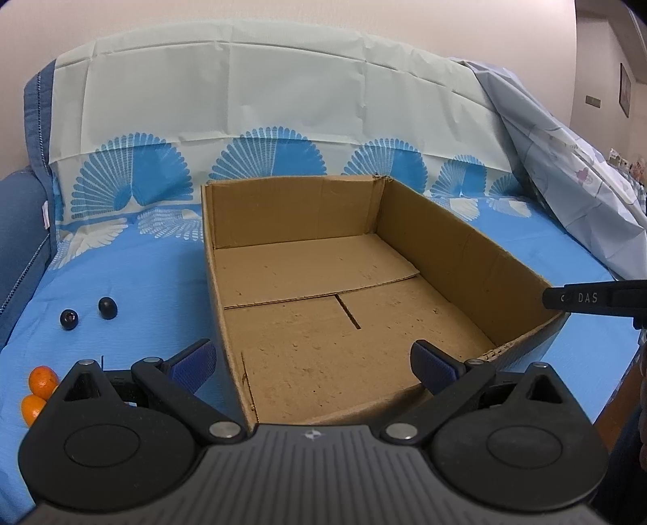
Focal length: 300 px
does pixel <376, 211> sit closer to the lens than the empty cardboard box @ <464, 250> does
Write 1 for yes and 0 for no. 0
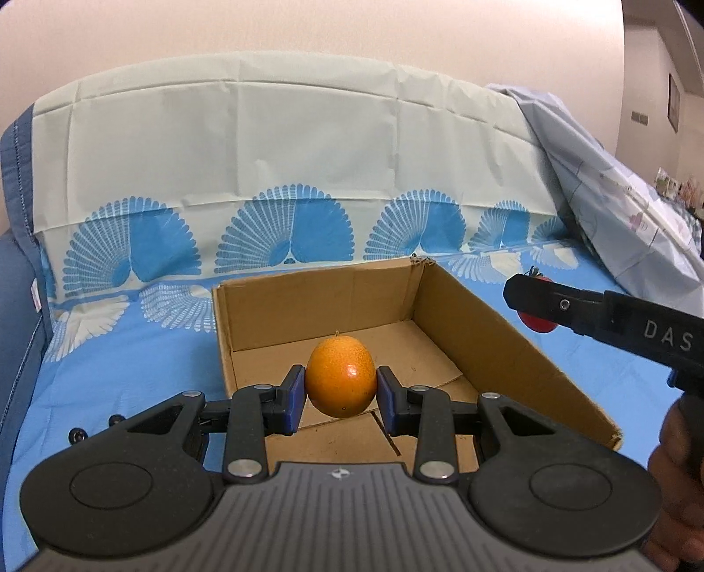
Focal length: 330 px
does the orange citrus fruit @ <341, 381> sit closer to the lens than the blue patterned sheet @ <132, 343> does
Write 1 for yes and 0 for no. 1
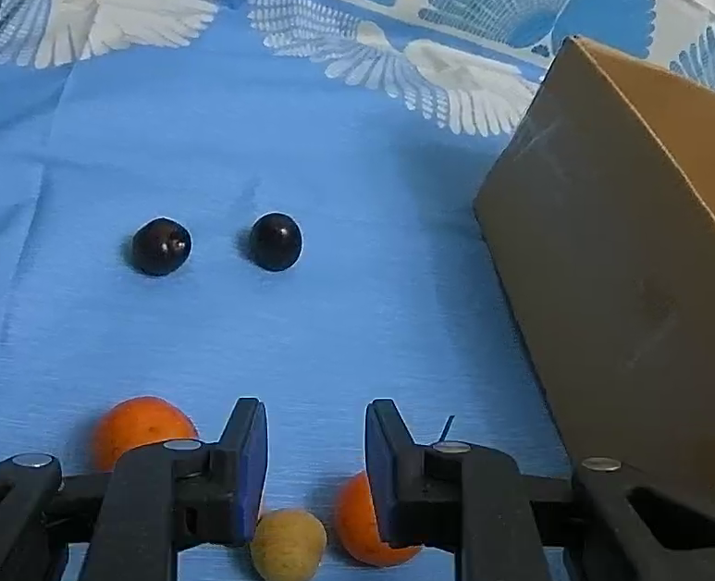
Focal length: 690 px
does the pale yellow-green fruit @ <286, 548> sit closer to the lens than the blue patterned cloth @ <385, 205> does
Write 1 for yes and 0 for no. 1
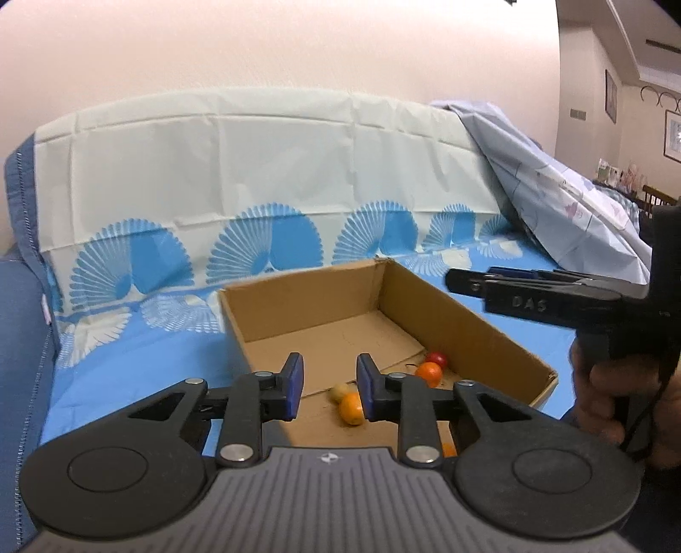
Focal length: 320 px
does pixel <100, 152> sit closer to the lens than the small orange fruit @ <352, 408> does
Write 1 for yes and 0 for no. 0
